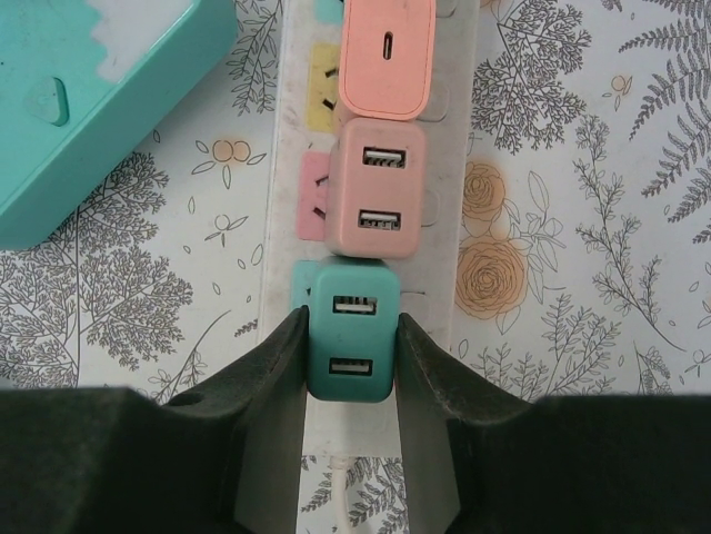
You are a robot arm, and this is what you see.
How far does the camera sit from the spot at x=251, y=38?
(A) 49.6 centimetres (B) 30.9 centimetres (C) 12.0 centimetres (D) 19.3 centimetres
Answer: (D) 19.3 centimetres
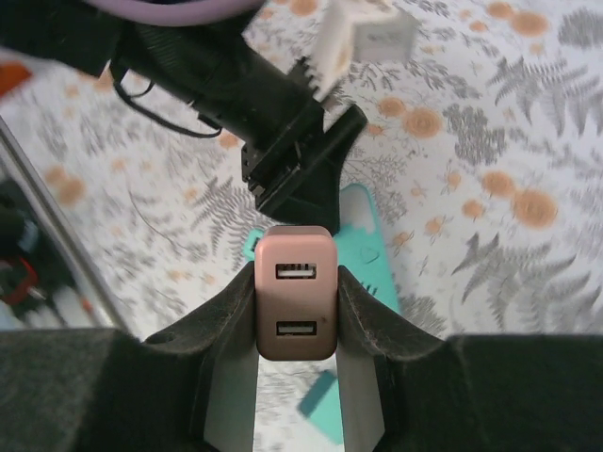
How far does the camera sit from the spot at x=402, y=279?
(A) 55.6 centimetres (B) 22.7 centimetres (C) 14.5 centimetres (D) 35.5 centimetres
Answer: (D) 35.5 centimetres
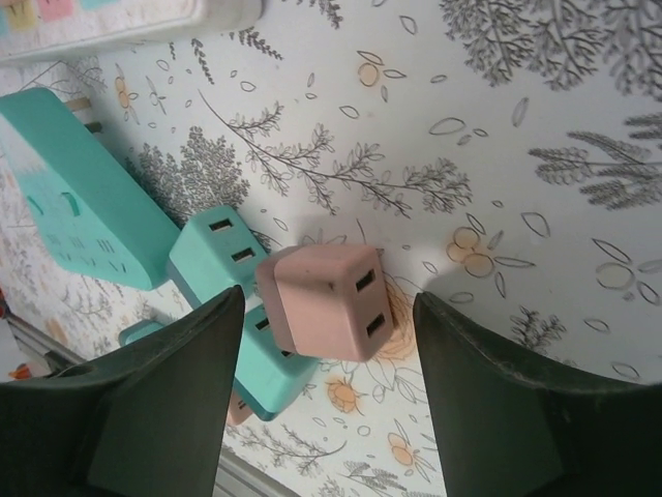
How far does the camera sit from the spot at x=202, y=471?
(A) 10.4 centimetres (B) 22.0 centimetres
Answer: (A) 10.4 centimetres
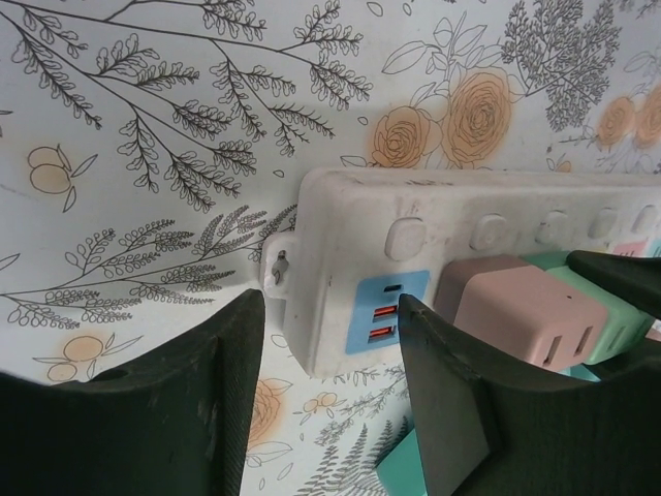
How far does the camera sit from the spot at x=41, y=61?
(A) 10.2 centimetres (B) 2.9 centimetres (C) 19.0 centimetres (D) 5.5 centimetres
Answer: (A) 10.2 centimetres
